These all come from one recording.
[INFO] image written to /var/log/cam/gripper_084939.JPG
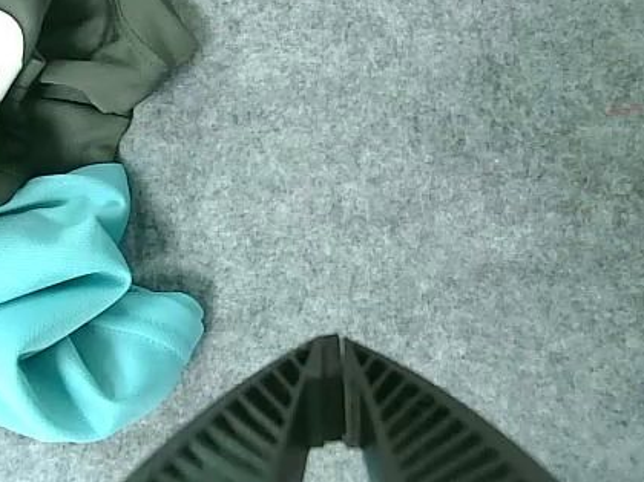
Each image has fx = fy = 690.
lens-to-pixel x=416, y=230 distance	27.1 centimeters
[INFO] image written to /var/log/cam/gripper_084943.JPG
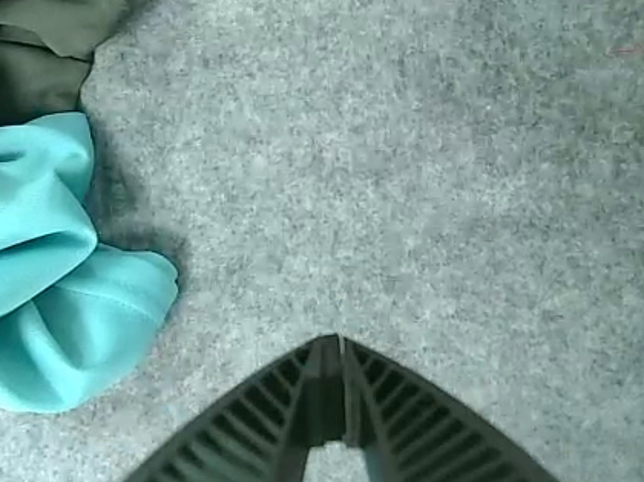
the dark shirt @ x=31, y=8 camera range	24.6 centimeters
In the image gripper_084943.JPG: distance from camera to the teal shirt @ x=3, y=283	23.1 centimeters
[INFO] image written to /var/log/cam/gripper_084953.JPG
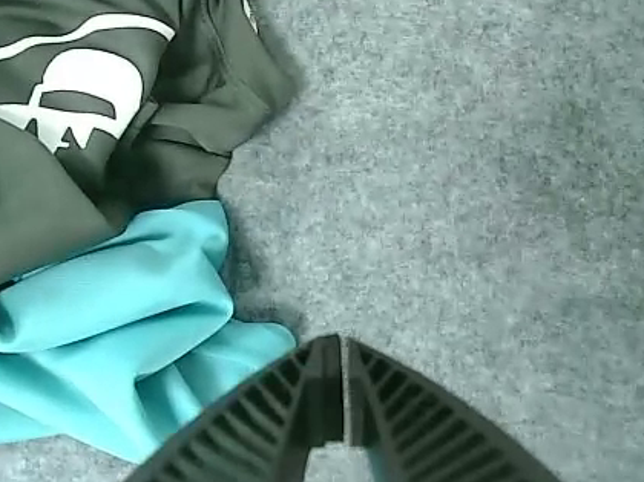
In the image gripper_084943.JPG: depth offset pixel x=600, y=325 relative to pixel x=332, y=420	12.4 centimeters
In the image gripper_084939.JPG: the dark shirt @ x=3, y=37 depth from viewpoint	25.4 centimeters
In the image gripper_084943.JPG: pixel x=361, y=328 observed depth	26.0 centimeters
